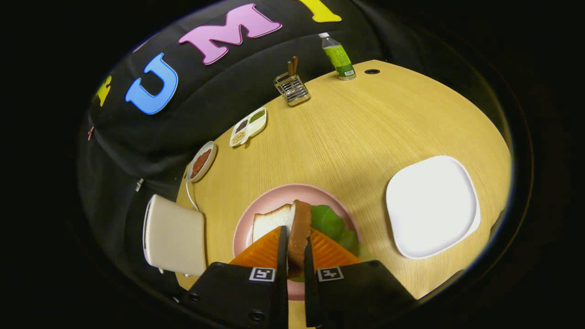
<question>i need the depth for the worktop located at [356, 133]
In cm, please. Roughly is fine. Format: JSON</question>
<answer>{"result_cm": 25}</answer>
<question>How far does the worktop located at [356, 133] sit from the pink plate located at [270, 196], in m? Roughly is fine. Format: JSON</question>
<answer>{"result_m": 0.20}</answer>
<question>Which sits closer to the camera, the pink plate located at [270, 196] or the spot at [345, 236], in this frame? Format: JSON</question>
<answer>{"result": "spot at [345, 236]"}</answer>
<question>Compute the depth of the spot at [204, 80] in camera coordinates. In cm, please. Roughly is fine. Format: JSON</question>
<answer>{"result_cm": 41}</answer>
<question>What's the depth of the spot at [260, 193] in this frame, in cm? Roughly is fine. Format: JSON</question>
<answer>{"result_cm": 29}</answer>
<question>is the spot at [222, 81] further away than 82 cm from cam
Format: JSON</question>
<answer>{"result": false}</answer>
